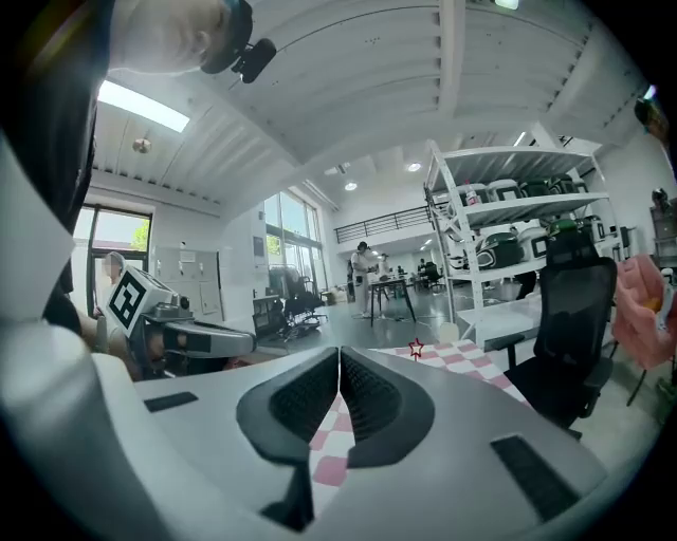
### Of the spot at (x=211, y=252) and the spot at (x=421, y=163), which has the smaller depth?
The spot at (x=211, y=252)

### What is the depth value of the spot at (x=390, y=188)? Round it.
Around 5.9 m

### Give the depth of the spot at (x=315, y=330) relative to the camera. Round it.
Around 3.0 m

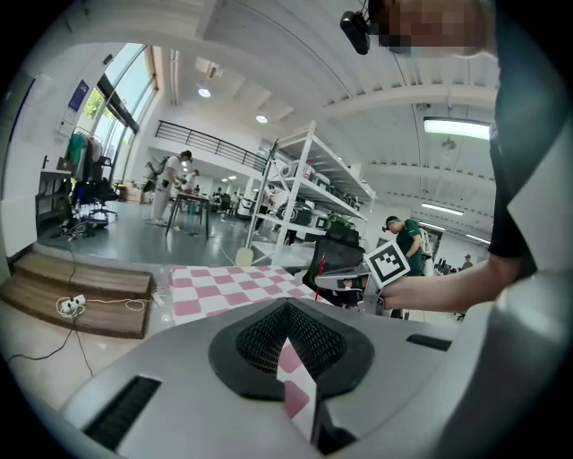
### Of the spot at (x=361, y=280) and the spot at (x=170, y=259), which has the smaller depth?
The spot at (x=361, y=280)

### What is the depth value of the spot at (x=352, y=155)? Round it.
Around 2.4 m

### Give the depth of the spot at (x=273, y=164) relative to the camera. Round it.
Around 1.5 m

